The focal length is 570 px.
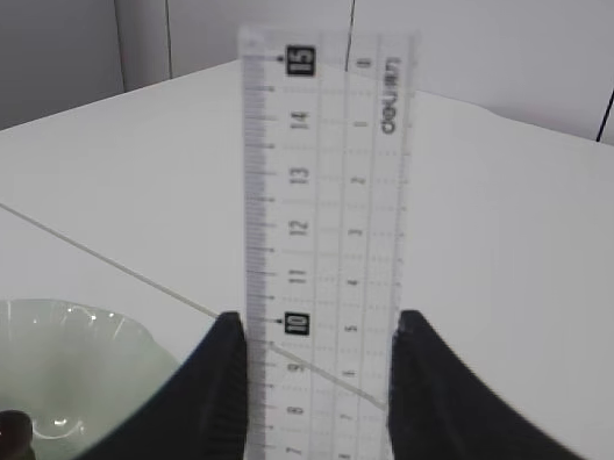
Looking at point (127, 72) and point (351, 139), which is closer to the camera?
point (351, 139)

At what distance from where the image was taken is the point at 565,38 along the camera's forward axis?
2.450 ft

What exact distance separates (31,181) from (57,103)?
64.5cm

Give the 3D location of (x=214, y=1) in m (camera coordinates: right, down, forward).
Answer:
(-0.171, -0.423, 1.050)

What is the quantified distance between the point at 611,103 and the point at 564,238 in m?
0.329

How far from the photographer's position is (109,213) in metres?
0.532

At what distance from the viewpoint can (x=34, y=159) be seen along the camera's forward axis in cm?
61.6

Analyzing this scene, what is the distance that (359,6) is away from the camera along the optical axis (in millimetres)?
891

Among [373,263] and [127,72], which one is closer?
[373,263]

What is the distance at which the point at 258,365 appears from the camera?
114 millimetres

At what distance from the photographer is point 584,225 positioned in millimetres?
552

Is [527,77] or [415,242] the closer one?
[415,242]

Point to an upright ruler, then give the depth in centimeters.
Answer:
(325, 242), 10.5 centimeters

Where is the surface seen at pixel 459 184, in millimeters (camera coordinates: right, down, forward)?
(167, -50, 617)

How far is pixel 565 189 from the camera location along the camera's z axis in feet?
2.019

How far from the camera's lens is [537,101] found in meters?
0.799

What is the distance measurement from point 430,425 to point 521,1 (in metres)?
0.800

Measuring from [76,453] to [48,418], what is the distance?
27 millimetres
